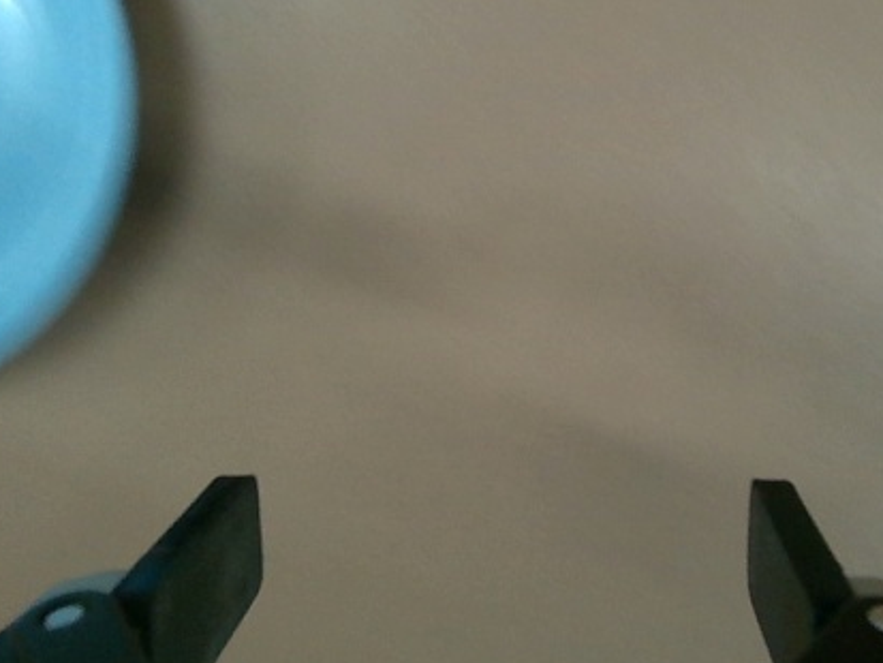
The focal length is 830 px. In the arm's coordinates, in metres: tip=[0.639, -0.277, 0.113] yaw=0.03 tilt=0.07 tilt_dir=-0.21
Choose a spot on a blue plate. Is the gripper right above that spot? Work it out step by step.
Blue plate: at (1, 80)
Going straight down, the gripper lands at: (501, 359)
Gap right in the picture ~ -0.151 m
Gap up in the picture ~ 0.097 m
Picture right, in the arm's axes = (cos(yaw), sin(yaw)) = (cos(0.03), sin(0.03)) = (1.000, 0.030)
Picture up, in the arm's axes = (-sin(yaw), cos(yaw)) = (-0.030, 1.000)
Move = gap right * picture right + gap up * picture up = -0.151 * (1.000, 0.030) + 0.097 * (-0.030, 1.000) = (-0.154, 0.092) m
New position = tip + move = (0.639, -0.277) + (-0.154, 0.092) = (0.485, -0.185) m
Length of the move = sqrt((-0.154)**2 + 0.092**2) = 0.179 m
Lined up (within 0.02 m)? 0.179 >= 0.02, so no
